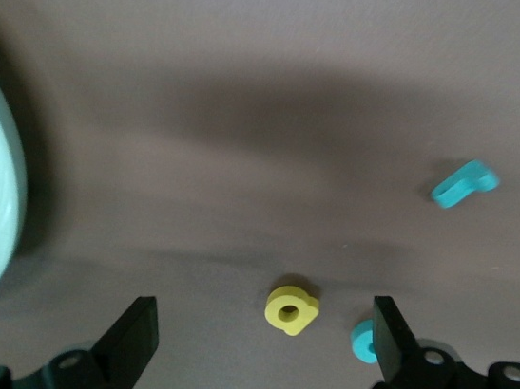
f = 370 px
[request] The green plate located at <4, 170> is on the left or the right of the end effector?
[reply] left
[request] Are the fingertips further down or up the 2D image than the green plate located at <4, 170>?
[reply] down
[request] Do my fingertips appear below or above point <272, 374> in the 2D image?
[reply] above
